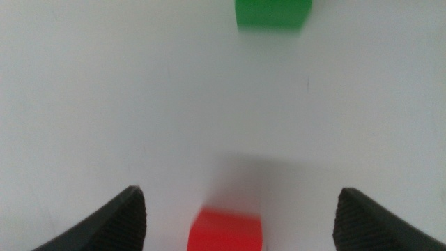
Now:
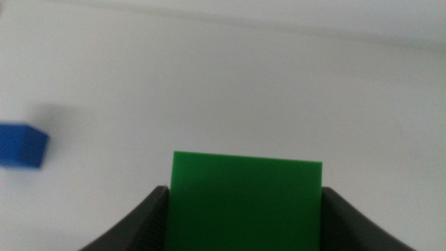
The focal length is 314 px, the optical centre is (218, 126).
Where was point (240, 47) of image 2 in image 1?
out of view
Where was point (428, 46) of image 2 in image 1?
out of view
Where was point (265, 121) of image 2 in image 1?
[199, 15]
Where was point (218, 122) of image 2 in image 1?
[127, 24]
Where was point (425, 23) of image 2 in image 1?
out of view
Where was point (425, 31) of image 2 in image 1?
out of view
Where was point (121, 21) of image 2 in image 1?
out of view
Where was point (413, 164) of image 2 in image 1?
[422, 61]
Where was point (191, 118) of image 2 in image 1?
[86, 21]
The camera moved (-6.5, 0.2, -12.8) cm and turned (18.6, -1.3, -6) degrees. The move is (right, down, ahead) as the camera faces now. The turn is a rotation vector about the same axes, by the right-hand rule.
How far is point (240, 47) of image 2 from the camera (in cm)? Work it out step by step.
Same point in image 1: out of view, so can't triangulate
Depth ≈ 45.0 cm
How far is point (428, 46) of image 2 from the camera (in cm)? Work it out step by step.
Same point in image 1: out of view, so can't triangulate
Depth ≈ 42.6 cm
